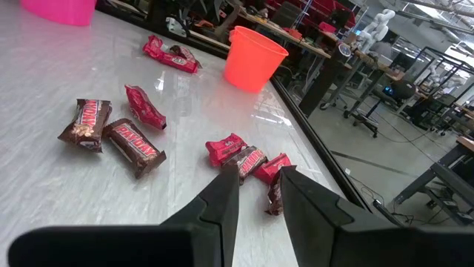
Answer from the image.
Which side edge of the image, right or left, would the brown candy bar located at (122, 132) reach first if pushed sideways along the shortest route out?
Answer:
left
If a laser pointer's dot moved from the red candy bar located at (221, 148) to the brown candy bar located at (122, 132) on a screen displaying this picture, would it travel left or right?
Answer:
left
